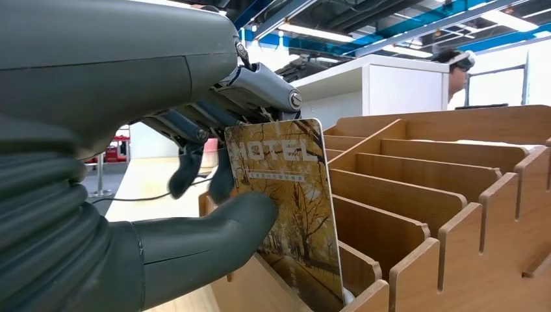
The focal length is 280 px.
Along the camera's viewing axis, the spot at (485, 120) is 17 centimetres out.
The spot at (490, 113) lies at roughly 17 centimetres from the camera.
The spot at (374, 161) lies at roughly 19 centimetres from the camera.
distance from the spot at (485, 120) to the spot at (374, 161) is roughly 7 centimetres
